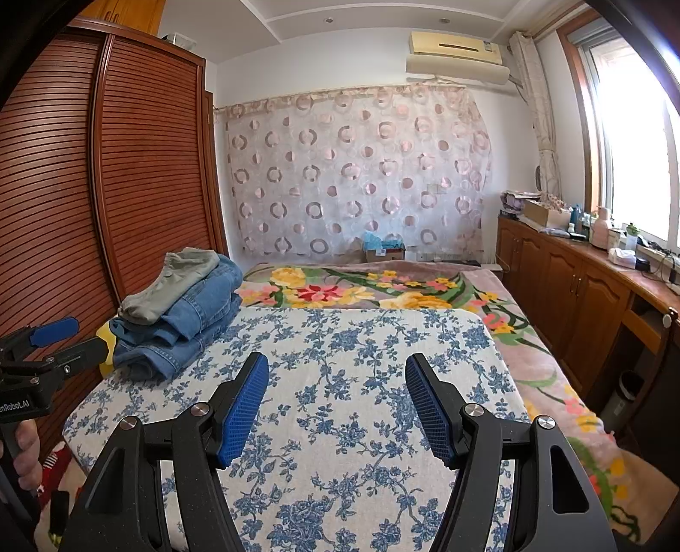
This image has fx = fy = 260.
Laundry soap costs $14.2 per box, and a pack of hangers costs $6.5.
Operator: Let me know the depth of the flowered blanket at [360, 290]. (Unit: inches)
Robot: 49.5 in
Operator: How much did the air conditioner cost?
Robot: Can't tell from the photo.
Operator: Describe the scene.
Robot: This is a bedroom with a bed covered in floral fabrics and a pile of folded clothes on its left side. A louvered reddish-brown wardrobe stands on the left, and a wooden cabinet with a cluttered top runs below a bright window on the right. A patterned curtain and an air conditioner are on the far wall, and black gripper jaws with blue pads are in the foreground.
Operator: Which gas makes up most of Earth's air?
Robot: Nitrogen.
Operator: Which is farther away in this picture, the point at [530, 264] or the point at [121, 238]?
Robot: the point at [530, 264]
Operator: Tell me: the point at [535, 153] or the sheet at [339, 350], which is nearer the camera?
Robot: the sheet at [339, 350]
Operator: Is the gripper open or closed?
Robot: The gripper is open, with its two jaws apart.
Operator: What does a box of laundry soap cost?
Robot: A box of laundry soap costs $14.2.
